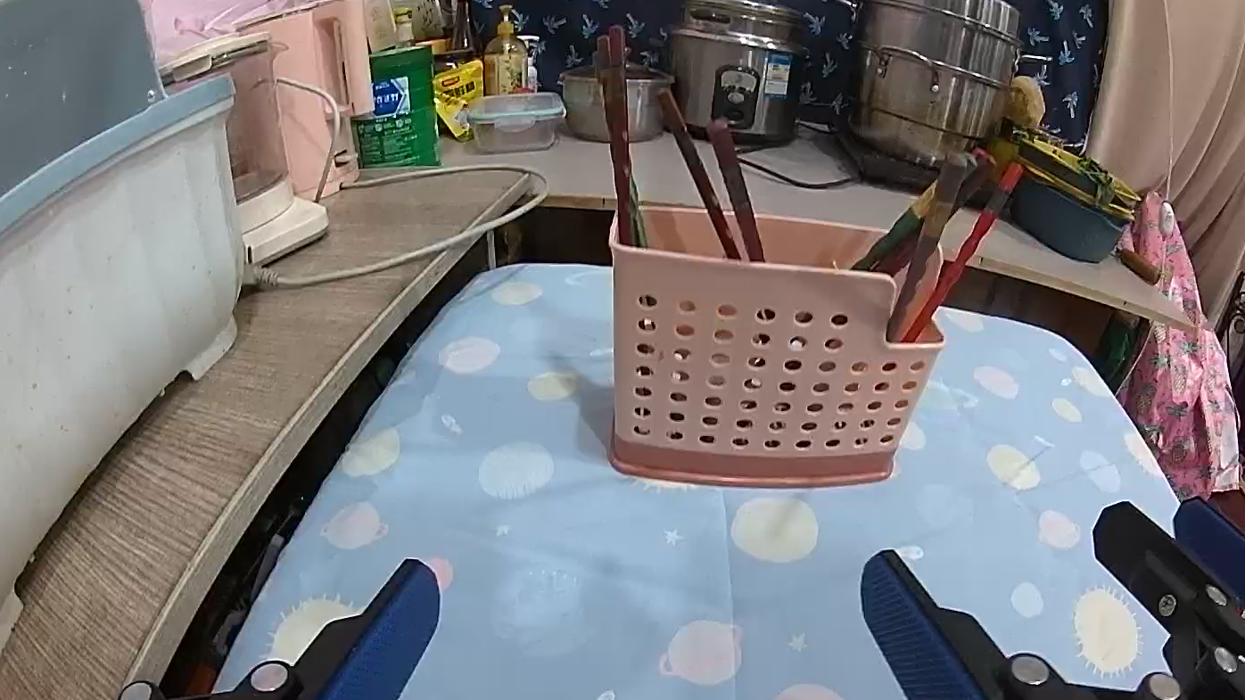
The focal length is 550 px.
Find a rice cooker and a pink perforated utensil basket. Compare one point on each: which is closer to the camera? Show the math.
Rice cooker: pixel (740, 53), depth ≈ 73.2 cm
Pink perforated utensil basket: pixel (750, 375), depth ≈ 27.9 cm
Compare the depths: 27.9 < 73.2
Answer: pink perforated utensil basket
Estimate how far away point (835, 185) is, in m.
0.715
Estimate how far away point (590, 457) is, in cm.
34.0
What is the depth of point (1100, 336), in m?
0.723
